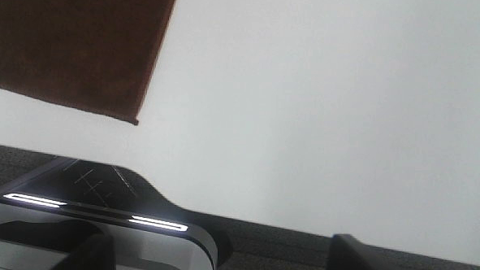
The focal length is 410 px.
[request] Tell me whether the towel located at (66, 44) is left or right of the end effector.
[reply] Left
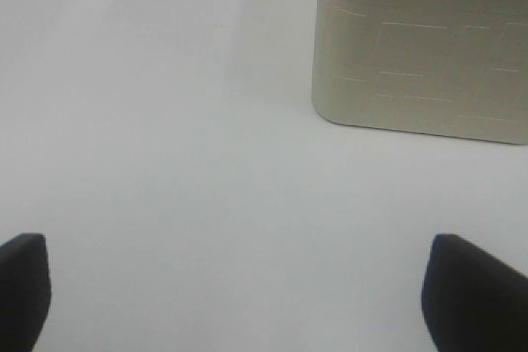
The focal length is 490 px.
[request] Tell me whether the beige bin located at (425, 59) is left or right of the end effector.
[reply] Right
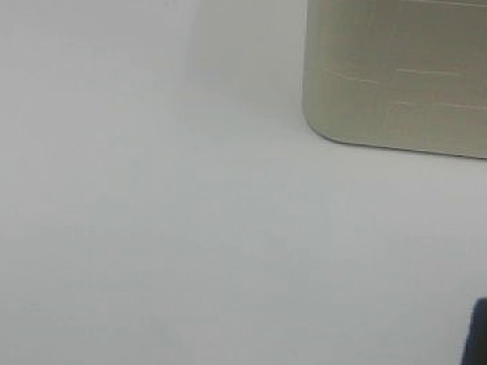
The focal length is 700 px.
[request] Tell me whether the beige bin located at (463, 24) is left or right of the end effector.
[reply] Right
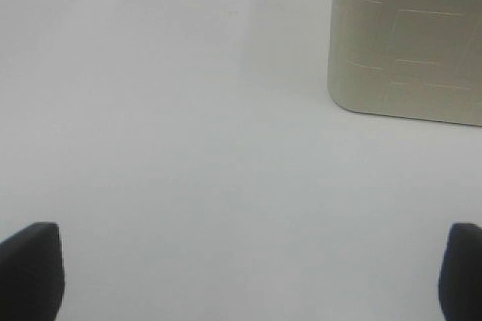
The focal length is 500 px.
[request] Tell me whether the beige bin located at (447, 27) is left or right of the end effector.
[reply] Right
